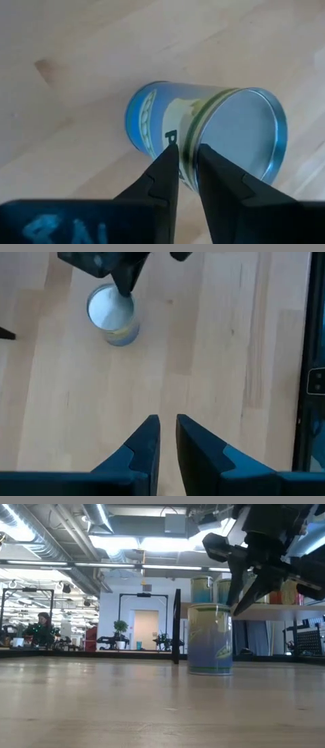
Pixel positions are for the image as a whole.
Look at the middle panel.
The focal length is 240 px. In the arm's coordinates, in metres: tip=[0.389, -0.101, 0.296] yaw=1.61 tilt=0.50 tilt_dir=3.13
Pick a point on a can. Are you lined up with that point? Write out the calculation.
Can: at (113, 314)
Spot straight below the gripper: (146, 423)
Gap right in the picture ≈ -0.047 m
Gap up in the picture ≈ 0.147 m
Picture right, in the arm's axes = (cos(yaw), sin(yaw)) = (cos(1.61), sin(1.61)) = (-0.039, 0.999)
Picture up, in the arm's axes = (-sin(yaw), cos(yaw)) = (-0.999, -0.039)
Move = gap right × picture right + gap up × picture up = -0.047 × (-0.039, 0.999) + 0.147 × (-0.999, -0.039) = (-0.145, -0.053) m
Target = tip + move = (0.389, -0.101) + (-0.145, -0.053) = (0.244, -0.154) m
Distance to move = √((-0.145)² + (-0.053)²) = 0.154 m
Lined up (within 0.02 m)? 0.154 ≥ 0.02, so no
